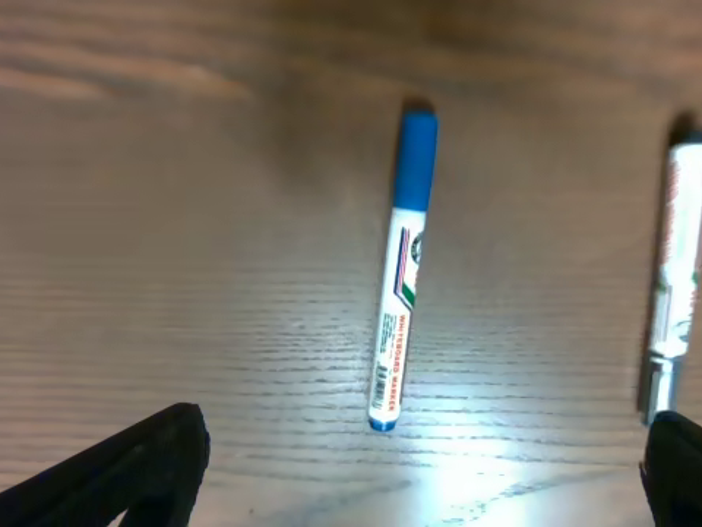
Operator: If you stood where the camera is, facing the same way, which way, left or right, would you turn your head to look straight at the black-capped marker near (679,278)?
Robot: Right
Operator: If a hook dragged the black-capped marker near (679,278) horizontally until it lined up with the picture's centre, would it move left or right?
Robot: Left
